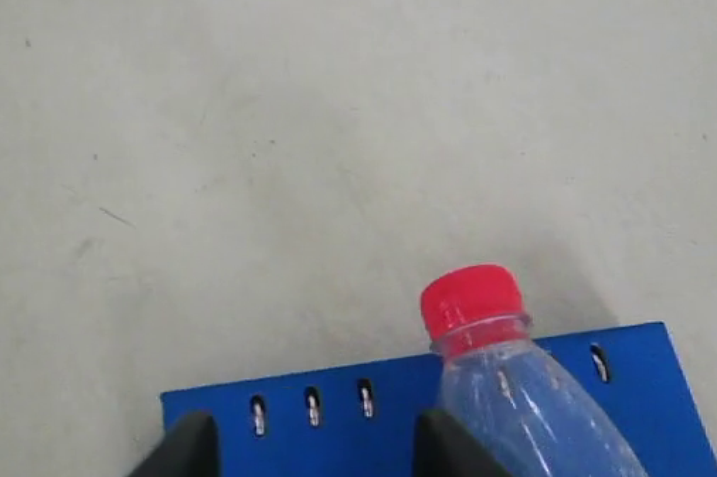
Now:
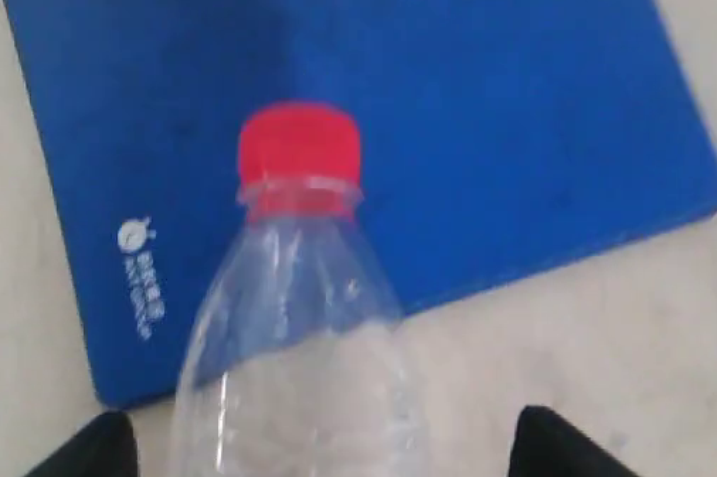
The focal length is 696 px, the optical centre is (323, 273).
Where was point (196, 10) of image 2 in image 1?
[366, 452]
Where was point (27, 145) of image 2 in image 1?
out of view
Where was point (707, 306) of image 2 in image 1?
out of view
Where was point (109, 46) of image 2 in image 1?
[278, 471]
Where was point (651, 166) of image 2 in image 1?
out of view
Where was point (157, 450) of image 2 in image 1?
out of view
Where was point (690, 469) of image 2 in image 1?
out of view
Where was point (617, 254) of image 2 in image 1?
out of view
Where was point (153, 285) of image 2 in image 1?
out of view
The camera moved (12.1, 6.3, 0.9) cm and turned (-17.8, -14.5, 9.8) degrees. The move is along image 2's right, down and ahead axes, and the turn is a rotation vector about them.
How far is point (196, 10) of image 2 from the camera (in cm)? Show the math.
Match in image 1: (366, 452)
Lens distortion: small
Corrected for the turn = (366, 452) rotated by (17.8, 14.5, -9.8) degrees = (559, 210)
Parallax in x = 559 − 196 = 363 px
Pixels from centre = 559 − 323 = 236 px
Depth = (focal length × move right − pixels from centre × move ahead) / parallax = (696 × 12.1 − 236 × 0.9) / 363 = (8421.6 − 212.4) / 363 = 8209.2 / 363 = 22.6 cm
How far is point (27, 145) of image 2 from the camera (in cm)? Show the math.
Match in image 1: out of view, so can't triangulate
Estimated depth ≈ 25.0 cm
